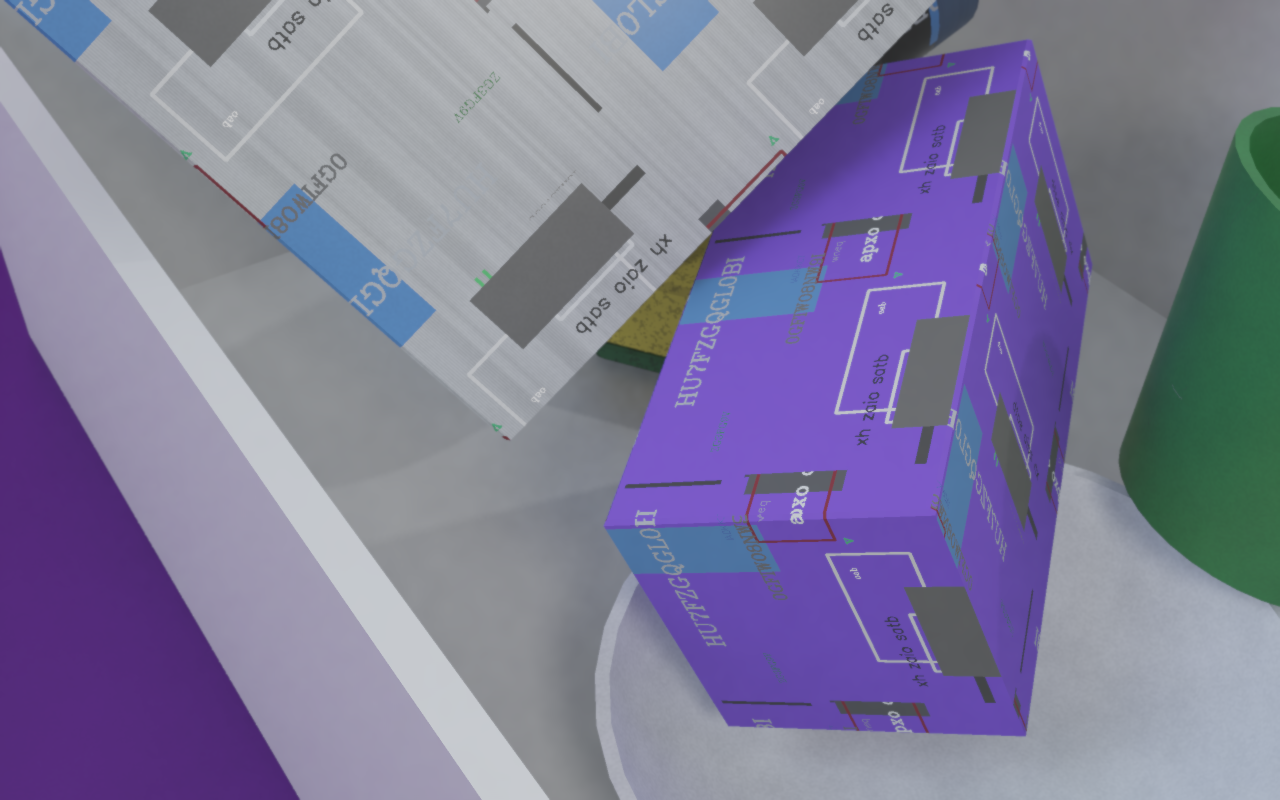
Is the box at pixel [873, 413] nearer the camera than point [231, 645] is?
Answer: yes
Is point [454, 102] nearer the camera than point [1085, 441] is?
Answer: yes
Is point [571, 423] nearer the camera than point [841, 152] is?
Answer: no
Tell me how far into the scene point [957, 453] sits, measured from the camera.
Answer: Measured from the camera, point [957, 453] is 27.6 cm away.
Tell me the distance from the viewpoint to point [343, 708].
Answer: The z-distance from the camera to point [343, 708] is 27.0 cm.
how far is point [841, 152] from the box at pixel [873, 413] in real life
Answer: The vector from the box at pixel [873, 413] to point [841, 152] has a length of 8.2 cm.
